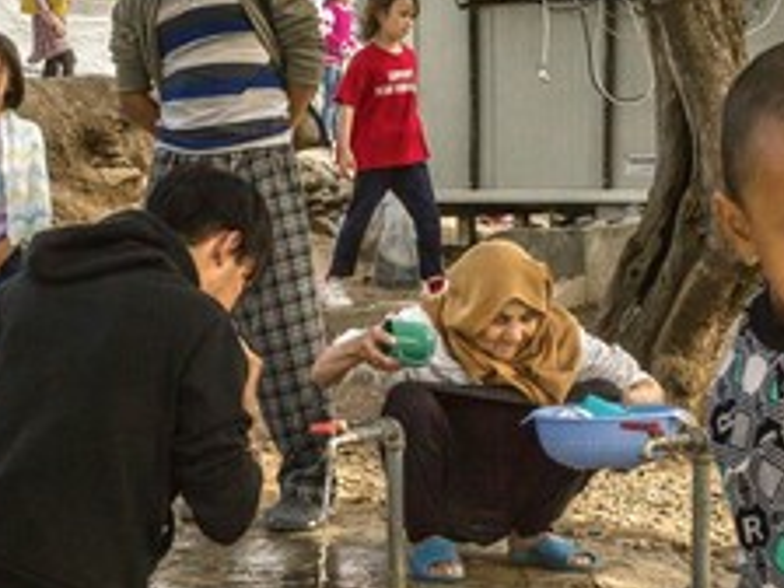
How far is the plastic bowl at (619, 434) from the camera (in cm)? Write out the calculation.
Edges: (530, 424), (688, 426)
True size ≈ 35.7 cm
Size in pixels = √((688 − 530)² + (426 − 424)²) = 158 px
Focal length ≈ 1720 px
Distance = focal length × true size / size in pixels = 1720 × 35.7 / 158 = 388.6 cm
